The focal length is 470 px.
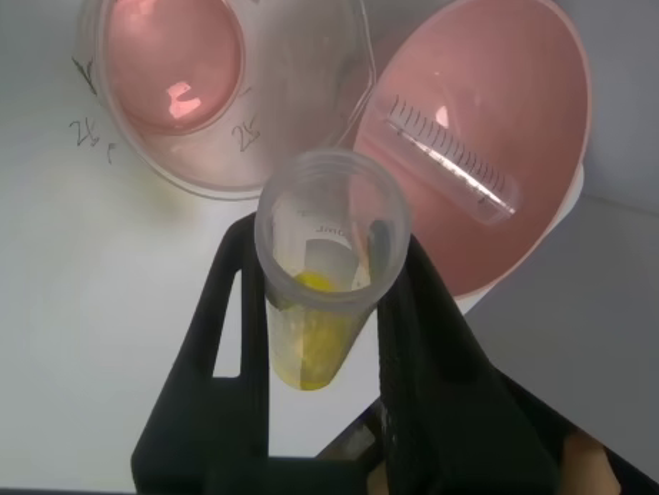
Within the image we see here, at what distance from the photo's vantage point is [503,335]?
0.751 meters

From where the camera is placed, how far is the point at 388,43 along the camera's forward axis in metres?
0.203

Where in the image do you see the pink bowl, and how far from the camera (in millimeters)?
(525, 90), 269 millimeters

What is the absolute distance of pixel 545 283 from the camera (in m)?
0.558

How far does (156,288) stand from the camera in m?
0.248

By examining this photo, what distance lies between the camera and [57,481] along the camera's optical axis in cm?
25.9

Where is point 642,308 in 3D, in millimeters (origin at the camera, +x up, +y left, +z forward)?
(-56, -287, 458)

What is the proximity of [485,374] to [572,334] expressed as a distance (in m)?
0.576

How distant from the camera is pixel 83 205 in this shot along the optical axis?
0.702 feet

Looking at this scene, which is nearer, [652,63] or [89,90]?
[89,90]

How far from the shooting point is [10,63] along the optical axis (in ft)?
0.592

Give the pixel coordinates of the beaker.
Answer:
(219, 85)

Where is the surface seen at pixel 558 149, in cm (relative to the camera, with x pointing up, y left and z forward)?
(5.4, -12.6, 27.2)

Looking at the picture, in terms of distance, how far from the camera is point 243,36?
225mm

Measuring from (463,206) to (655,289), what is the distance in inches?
9.92

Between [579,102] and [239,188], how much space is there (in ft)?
0.607

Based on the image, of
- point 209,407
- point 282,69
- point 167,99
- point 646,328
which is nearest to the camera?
point 209,407

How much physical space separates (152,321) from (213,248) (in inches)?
2.14

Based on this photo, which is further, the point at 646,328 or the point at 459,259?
the point at 646,328

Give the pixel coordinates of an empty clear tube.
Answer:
(452, 160)
